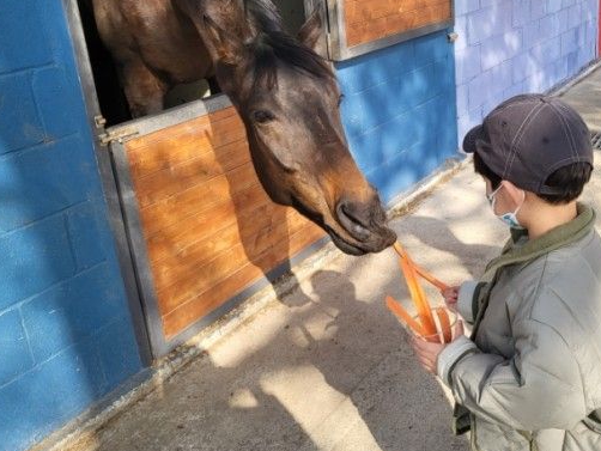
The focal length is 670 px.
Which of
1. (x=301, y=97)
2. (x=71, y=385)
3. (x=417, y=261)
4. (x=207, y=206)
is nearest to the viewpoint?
(x=301, y=97)

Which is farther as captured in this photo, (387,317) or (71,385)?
(387,317)

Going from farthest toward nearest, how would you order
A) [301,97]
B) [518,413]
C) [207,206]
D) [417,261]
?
[417,261] > [207,206] > [301,97] > [518,413]

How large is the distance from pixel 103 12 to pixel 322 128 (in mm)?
1840

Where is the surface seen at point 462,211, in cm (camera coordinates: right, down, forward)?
(118, -10, 479)

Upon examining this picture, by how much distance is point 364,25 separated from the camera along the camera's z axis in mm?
4374

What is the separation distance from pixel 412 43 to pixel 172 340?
2.98m

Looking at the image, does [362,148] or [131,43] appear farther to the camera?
[362,148]

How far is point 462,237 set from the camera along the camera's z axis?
4.35 metres

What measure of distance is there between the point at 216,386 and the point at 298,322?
64 cm

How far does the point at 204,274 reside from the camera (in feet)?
11.4

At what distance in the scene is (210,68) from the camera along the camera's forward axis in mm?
3545

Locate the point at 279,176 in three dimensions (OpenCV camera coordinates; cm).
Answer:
(-8, -18, 251)

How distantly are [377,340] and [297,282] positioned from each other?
0.84 meters

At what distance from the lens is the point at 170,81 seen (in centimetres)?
371

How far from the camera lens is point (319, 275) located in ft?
13.4

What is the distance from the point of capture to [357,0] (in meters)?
4.27

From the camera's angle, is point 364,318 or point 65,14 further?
point 364,318

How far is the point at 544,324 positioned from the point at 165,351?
2.29 metres

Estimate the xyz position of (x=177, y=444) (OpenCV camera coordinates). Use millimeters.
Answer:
(-484, 869, 2730)

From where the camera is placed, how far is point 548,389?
4.27ft

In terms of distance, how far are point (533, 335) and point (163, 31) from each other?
2684 mm

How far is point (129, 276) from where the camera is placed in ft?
9.97
